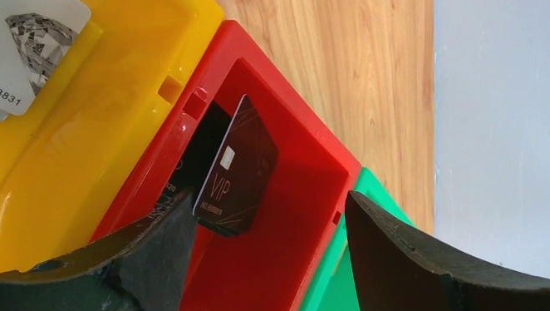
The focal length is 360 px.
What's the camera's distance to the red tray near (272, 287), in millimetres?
About 193 millimetres

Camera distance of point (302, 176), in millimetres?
About 214 millimetres

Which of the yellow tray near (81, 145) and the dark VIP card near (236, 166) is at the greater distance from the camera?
The dark VIP card

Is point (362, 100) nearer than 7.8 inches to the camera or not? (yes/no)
No

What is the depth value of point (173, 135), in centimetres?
About 11.7 centimetres

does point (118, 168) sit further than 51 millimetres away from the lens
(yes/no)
Yes

